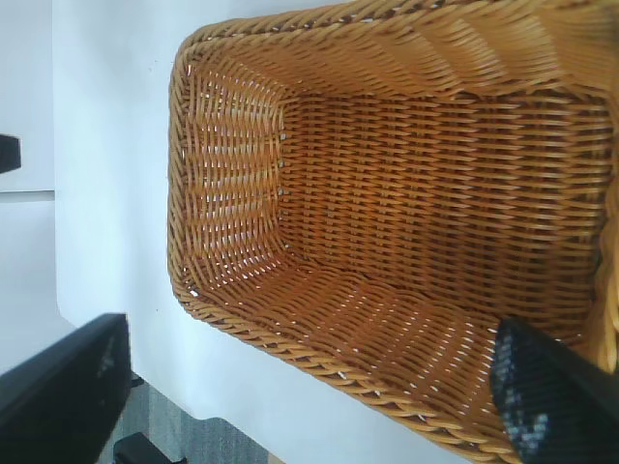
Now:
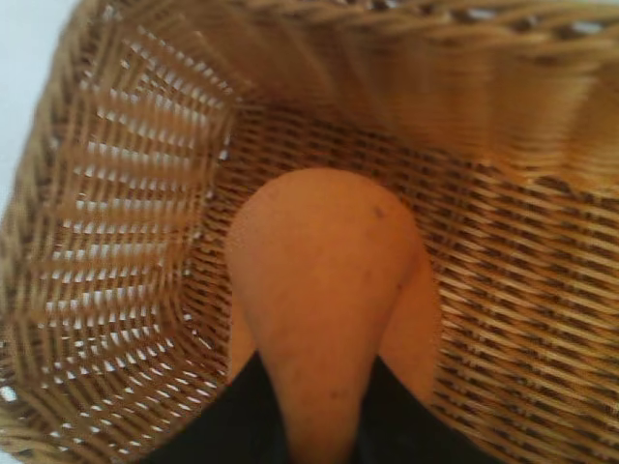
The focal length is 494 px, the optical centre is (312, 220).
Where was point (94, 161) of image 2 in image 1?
[206, 158]
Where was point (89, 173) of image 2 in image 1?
[206, 165]
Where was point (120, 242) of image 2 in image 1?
[234, 204]
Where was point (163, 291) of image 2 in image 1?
[268, 232]
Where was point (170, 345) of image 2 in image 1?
[279, 263]
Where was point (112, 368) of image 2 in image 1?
[247, 277]
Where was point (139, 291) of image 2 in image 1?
[254, 233]
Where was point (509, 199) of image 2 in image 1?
[446, 114]
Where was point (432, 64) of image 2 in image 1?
[349, 49]
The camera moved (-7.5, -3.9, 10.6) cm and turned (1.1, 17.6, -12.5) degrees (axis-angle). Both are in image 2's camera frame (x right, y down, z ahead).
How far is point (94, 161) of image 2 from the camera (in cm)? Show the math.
Same point in image 1: (206, 158)
Lens distortion: small
Corrected for the turn = (206, 158) rotated by (-1.1, -17.6, 12.5) degrees = (50, 119)
Shift in x = 50 - 94 = -44 px
Pixels from centre = 50 - 312 = -262 px
Depth = (focal length × move right - pixels from centre × move ahead) / shift = (494 × (-7.5) - (-262) × 10.6) / (-44) = (-3705 - (-2777.2)) / (-44) = -927.8 / (-44) = 21.1 cm
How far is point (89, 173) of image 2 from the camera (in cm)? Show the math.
Same point in image 1: (206, 165)
Lens distortion: small
Corrected for the turn = (206, 165) rotated by (-1.1, -17.6, 12.5) degrees = (48, 127)
Shift in y = 127 - 173 = -46 px
Pixels from centre = 127 - 220 = -93 px
Depth = (focal length × move down - pixels from centre × move ahead) / shift = (494 × (-3.9) - (-93) × 10.6) / (-46) = (-1926.6 - (-985.8)) / (-46) = -940.8 / (-46) = 20.5 cm
